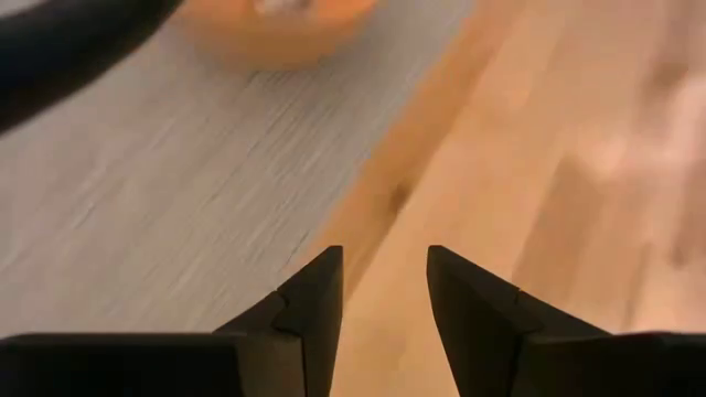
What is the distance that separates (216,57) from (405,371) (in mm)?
223

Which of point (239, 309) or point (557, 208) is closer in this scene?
point (239, 309)

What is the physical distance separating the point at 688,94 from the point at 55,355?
510 mm

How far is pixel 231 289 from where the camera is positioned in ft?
0.616

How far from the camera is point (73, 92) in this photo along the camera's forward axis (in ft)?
0.642

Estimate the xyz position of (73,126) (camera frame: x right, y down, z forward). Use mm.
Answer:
(-152, -41, 190)

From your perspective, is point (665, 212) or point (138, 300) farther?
point (665, 212)

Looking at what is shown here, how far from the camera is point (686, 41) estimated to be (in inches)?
15.44

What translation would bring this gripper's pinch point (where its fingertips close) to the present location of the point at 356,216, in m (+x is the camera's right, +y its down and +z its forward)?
(-0.009, -0.010, 0.110)

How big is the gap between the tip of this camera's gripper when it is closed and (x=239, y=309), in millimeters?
111

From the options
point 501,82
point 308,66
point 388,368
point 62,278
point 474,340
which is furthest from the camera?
point 501,82

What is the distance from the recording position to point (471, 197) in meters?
0.247

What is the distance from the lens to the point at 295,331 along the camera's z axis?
58mm

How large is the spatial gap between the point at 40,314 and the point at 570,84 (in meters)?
0.398

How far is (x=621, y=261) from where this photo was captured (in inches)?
10.41

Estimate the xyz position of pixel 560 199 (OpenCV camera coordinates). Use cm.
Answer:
(15.5, -0.2, 26.8)

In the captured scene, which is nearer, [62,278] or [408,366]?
[62,278]

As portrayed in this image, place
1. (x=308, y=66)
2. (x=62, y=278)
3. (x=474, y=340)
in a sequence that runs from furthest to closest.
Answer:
(x=308, y=66)
(x=62, y=278)
(x=474, y=340)

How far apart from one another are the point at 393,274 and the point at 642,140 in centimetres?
27.3

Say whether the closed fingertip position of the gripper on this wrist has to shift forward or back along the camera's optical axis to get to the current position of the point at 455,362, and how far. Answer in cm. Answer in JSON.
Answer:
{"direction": "back", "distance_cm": 2.3}

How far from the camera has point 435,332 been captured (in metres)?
0.212

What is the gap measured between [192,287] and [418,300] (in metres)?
0.128

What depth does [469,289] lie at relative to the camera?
7.6 cm

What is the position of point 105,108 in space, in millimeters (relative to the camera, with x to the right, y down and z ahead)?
(-140, -52, 197)

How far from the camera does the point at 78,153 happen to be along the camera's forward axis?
7.34 inches

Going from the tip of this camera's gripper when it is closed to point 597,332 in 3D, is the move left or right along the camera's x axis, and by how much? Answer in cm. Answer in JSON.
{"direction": "right", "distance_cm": 3.1}

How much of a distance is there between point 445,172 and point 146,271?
0.619 feet
